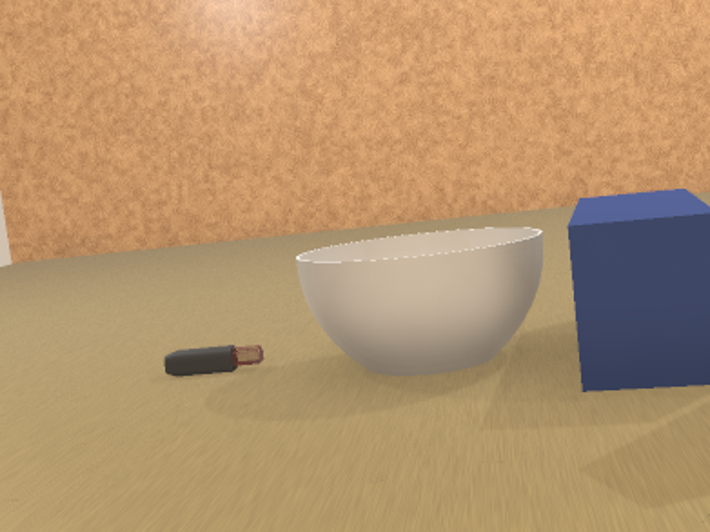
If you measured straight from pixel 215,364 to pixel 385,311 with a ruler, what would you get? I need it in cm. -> 12.8
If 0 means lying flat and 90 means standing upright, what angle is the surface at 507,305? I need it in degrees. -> 66
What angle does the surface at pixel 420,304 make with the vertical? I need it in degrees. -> 15
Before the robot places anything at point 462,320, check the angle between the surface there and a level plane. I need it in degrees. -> 64
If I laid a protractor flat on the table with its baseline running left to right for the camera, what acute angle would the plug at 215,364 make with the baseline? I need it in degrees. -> 7
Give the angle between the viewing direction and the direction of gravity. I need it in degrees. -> 84
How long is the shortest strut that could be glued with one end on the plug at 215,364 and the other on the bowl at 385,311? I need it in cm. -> 4.2
